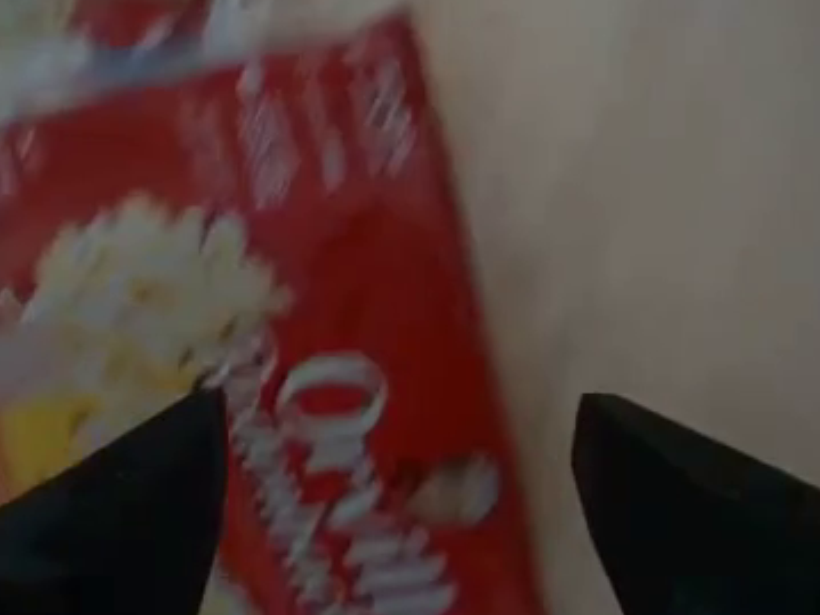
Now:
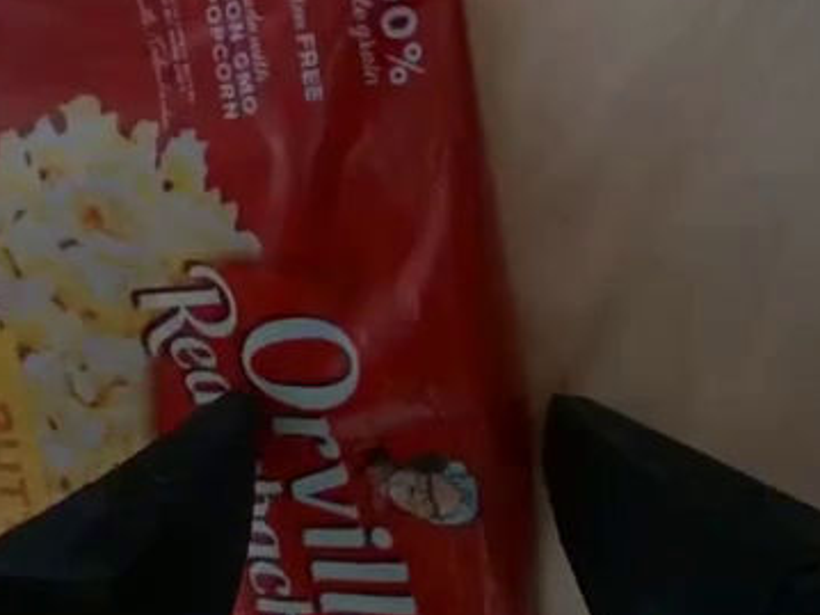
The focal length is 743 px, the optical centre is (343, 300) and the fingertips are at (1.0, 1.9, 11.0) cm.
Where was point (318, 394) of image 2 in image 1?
[351, 420]
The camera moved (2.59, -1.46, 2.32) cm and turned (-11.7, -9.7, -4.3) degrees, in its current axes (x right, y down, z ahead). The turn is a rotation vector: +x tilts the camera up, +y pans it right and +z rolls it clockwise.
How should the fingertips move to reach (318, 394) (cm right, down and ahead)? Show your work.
Match in image 1: (351, 420)
Lens distortion: small
With the camera's turn undone = (351, 420) rotated by (11.7, 9.7, 4.3) degrees = (474, 273)
Shift in x = 474 - 318 = 156 px
Pixels from centre = 474 - 343 = 131 px
Depth = (focal length * move right - pixels from centre * move ahead) / shift = (743 * 2.59 - 131 * 2.32) / 156 = (1924.37 - 303.92) / 156 = 1620.45 / 156 = 10.4 cm
Right of the camera = (x - centre x) * depth / focal length = (318 - 343) * 10.4 / 743 = -0.3 cm
Down from the camera = (y - centre y) * depth / focal length = (394 - 300) * 10.4 / 743 = 1.3 cm
From the fingertips = (right, down, depth) - fingertips = (-0.3, 1.3, 10.4) - (1.0, 1.9, 11.0) = (-1.3, -0.6, -0.6) cm
Would closing now pinch that exact spot? yes
